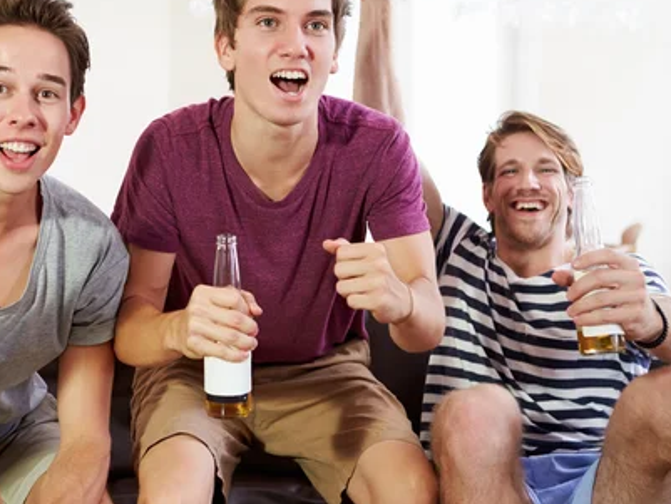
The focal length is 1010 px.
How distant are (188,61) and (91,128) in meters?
0.90

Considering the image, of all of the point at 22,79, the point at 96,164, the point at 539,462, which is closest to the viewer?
the point at 22,79

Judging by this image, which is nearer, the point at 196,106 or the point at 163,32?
the point at 196,106

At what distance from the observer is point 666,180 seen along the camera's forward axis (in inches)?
280

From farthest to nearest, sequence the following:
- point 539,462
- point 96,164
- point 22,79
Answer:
point 96,164, point 539,462, point 22,79

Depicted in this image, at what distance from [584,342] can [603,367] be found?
0.35 meters

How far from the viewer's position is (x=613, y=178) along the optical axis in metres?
7.06

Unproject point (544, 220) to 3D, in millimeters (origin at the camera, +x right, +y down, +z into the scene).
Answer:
(477, -73, 2335)

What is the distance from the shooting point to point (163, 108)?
21.9ft

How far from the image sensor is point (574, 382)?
222 centimetres

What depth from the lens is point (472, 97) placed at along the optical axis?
6993 mm

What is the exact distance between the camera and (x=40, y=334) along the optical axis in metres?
1.83

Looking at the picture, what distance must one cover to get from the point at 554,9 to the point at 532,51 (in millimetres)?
307

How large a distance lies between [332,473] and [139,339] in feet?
1.66

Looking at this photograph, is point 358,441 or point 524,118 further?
point 524,118

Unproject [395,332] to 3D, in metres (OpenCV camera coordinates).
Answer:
(0.12, 0.15, 1.94)

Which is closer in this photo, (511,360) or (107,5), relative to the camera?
(511,360)

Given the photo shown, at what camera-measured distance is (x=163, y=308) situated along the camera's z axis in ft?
6.80

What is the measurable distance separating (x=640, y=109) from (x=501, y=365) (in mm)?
5277

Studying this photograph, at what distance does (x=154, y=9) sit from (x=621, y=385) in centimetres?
509

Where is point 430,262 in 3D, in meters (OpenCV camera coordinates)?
(0.19, 0.02, 2.06)

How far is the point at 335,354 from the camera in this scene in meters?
2.23

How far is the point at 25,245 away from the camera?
1854mm
